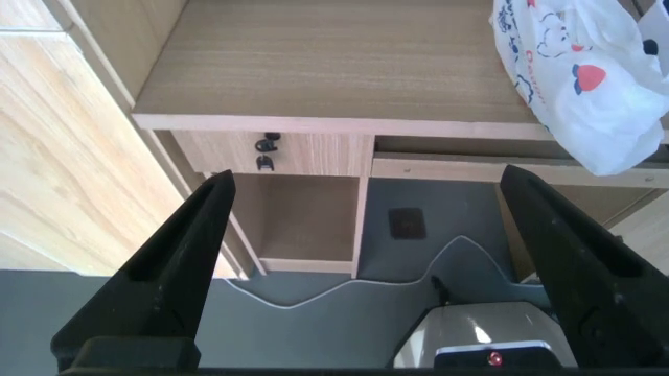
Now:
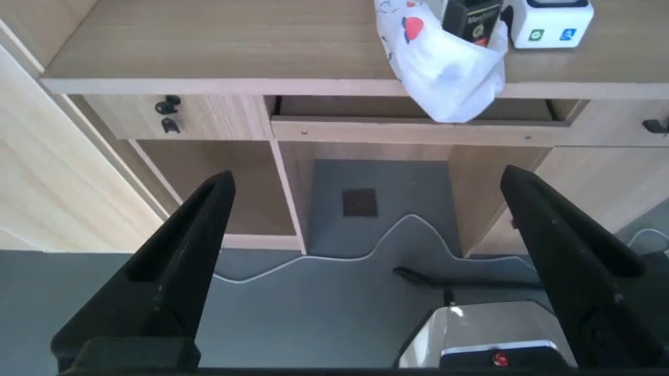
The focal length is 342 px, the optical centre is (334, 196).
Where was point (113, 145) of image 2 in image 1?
[186, 178]
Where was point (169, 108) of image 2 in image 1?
[269, 145]
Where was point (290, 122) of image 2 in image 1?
[394, 160]
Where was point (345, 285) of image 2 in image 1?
[399, 312]
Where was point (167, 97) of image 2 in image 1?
[267, 134]
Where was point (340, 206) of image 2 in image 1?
[387, 227]
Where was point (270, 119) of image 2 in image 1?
[373, 157]
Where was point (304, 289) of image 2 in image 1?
[357, 317]
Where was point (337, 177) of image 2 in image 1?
[382, 195]
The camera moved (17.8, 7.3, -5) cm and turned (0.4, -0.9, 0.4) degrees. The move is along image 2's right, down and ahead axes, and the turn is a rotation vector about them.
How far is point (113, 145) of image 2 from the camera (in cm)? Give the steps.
Match in image 1: (186, 178)
Lens distortion: small
Without the rotation = (186, 178) rotated by (-0.4, 0.9, -0.4) degrees = (192, 182)
Parallax in x = 192 - 113 = 79 px
Pixels from centre = 192 - 334 = -142 px
Depth = (focal length * move right - pixels from centre * move ahead) / parallax = (342 * 17.8 - (-142) * (-5)) / 79 = (6087.6 - 710) / 79 = 5377.6 / 79 = 68.1 cm
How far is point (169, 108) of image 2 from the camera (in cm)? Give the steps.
Match in image 1: (269, 145)
Lens distortion: small
Without the rotation = (269, 145) rotated by (-0.4, 0.9, -0.4) degrees = (274, 148)
Parallax in x = 274 - 169 = 105 px
Pixels from centre = 274 - 334 = -60 px
Depth = (focal length * move right - pixels from centre * move ahead) / parallax = (342 * 17.8 - (-60) * (-5)) / 105 = (6087.6 - 300) / 105 = 5787.6 / 105 = 55.1 cm
